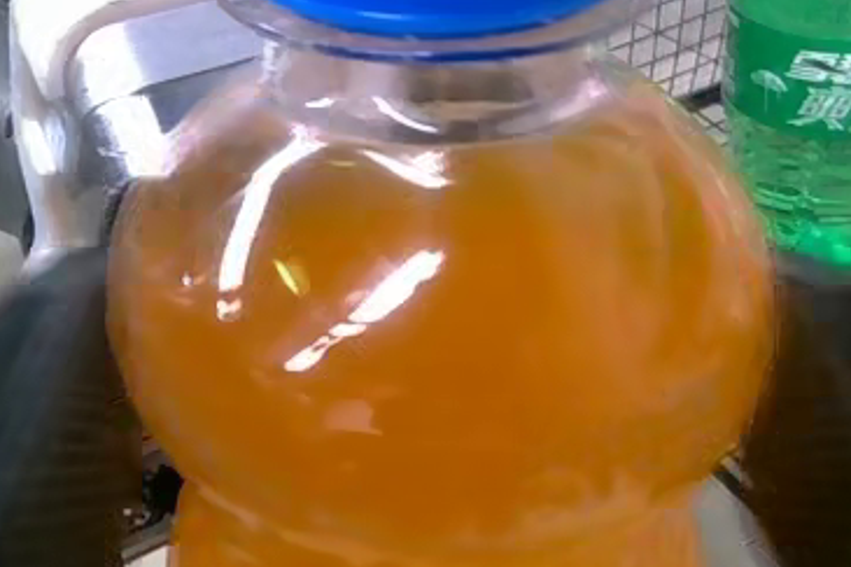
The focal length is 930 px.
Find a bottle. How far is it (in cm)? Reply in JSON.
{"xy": [441, 302], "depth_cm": 6.6}
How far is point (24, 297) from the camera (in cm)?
7.9
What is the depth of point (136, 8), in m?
0.108
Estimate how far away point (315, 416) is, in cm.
6.8
